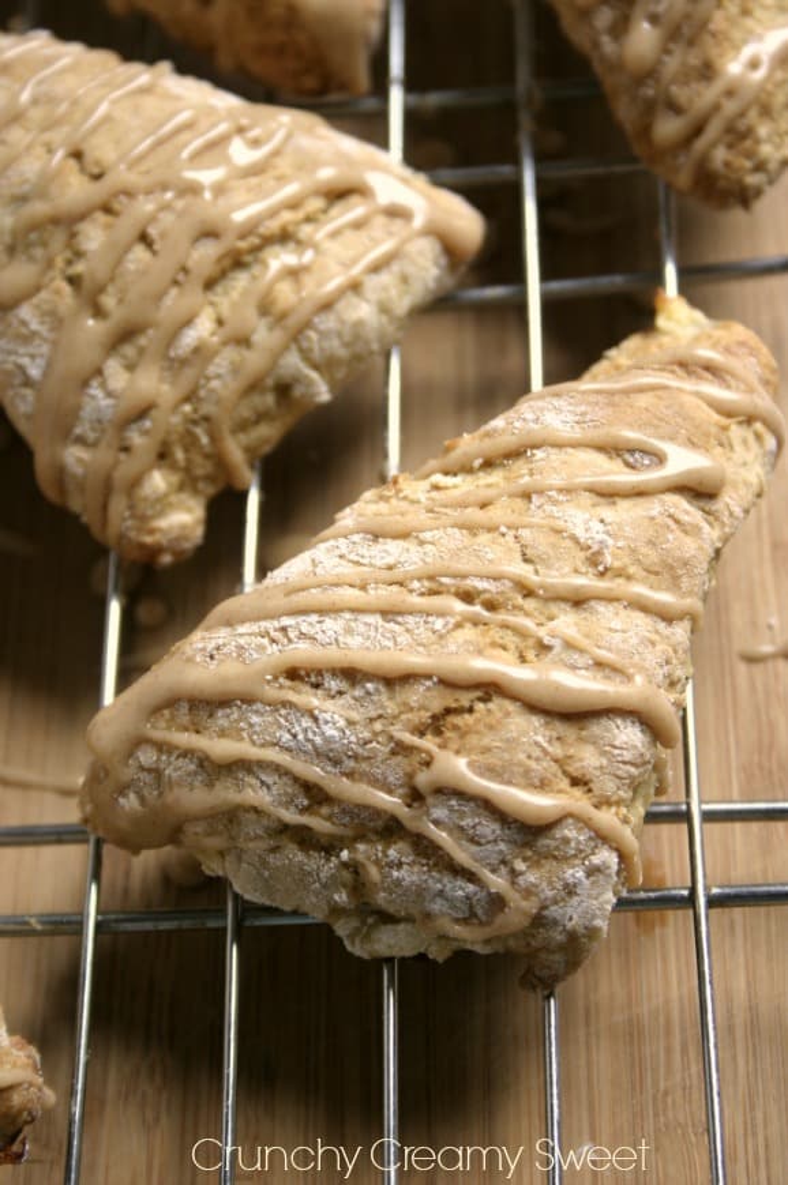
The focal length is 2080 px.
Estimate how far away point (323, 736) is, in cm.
26.3
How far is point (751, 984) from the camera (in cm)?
29.4
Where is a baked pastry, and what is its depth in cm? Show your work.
Position in the image: (464, 670)
Opposite edges: (235, 883), (775, 376)
Size in the image = √((775 − 235)² + (883 − 376)²) = 741 px
Actual size ≈ 9.5 cm
Depth = focal length × actual size / size in the image = 2080 × 9.5 / 741 = 26.7 cm
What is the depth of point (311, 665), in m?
0.27
